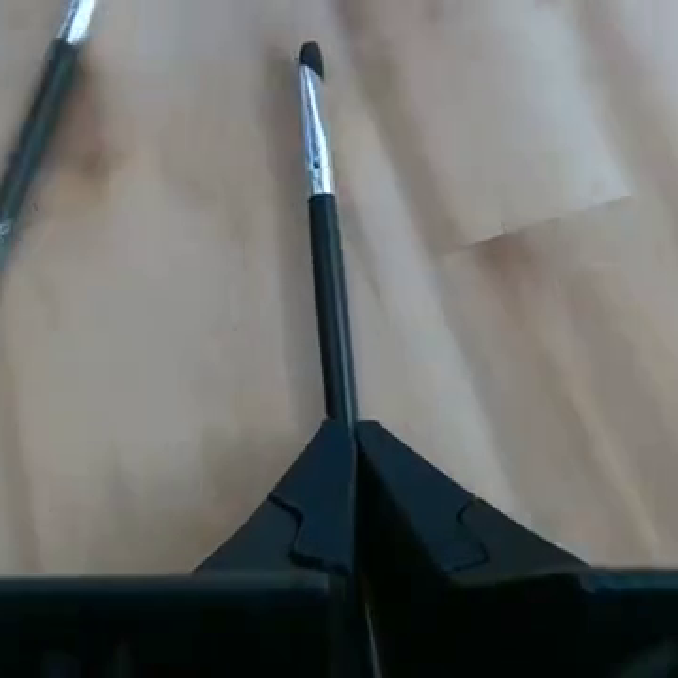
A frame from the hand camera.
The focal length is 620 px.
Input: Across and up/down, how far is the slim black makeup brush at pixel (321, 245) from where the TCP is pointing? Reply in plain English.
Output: I'd say 0.7 cm to the left and 3.1 cm up.
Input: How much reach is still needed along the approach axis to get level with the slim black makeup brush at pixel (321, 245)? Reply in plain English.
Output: The slim black makeup brush at pixel (321, 245) is 2.0 cm ahead.
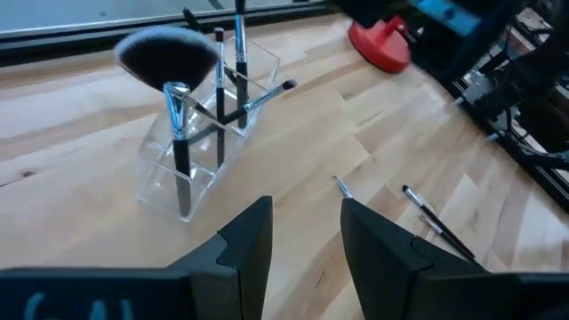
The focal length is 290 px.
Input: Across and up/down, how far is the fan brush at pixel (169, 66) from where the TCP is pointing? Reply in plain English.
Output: I'd say 9.3 cm to the left and 5.0 cm up.
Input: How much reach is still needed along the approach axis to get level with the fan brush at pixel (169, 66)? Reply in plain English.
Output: The fan brush at pixel (169, 66) is 11.6 cm ahead.
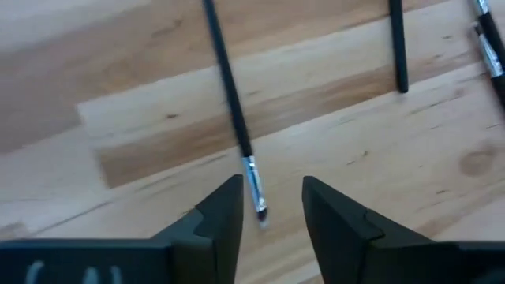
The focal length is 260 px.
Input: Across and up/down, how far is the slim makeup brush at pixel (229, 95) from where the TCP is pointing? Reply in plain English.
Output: I'd say 2.4 cm to the left and 3.3 cm up.
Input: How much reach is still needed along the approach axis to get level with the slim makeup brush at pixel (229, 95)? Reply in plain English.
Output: The slim makeup brush at pixel (229, 95) is 4.1 cm ahead.
